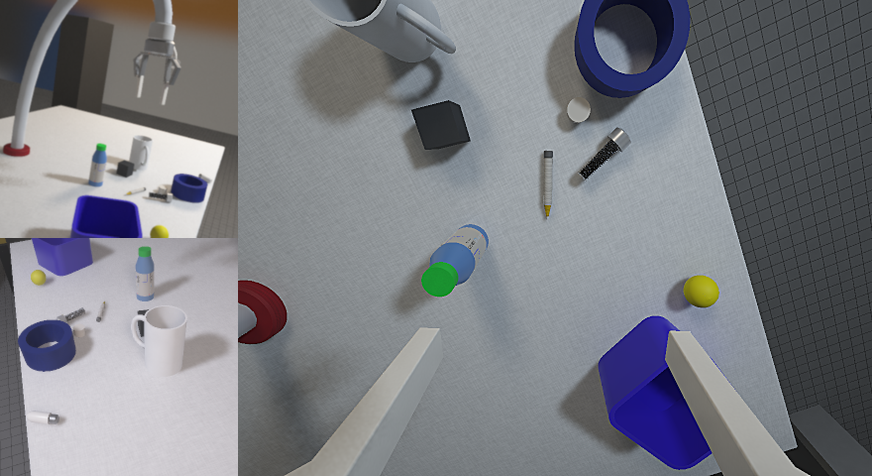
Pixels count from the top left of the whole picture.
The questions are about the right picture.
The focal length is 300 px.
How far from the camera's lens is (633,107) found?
13.77 inches

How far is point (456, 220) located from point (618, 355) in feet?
0.950

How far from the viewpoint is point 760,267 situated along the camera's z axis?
117.8cm

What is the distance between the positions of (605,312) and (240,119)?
507 mm

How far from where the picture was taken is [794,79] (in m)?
0.979

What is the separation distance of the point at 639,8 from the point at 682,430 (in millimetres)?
548

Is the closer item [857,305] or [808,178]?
[808,178]

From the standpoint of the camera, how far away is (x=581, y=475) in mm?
528

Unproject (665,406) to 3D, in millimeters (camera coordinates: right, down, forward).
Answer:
(178, 270, 481)

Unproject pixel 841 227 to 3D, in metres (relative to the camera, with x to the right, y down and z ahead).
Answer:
(1.083, -0.039, 1.134)

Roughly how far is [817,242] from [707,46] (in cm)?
83.6

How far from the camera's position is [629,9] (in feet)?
1.052

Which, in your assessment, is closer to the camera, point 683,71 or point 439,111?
point 439,111

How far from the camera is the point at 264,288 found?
40.7 centimetres

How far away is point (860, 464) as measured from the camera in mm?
1150

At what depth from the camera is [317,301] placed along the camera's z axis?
41.9 centimetres

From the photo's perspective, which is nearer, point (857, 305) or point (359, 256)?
point (359, 256)
